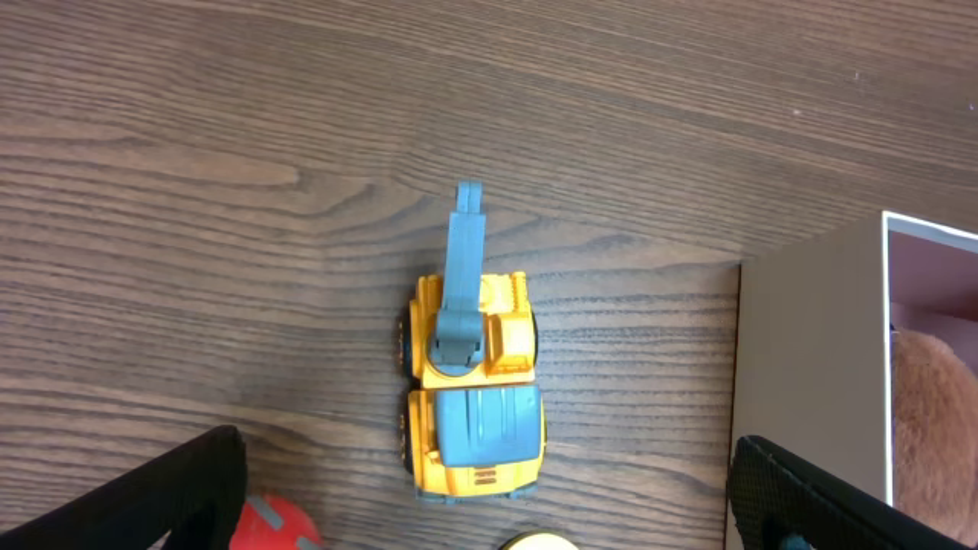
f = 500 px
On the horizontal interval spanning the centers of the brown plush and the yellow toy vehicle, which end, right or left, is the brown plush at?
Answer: right
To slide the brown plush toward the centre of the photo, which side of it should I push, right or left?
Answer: right
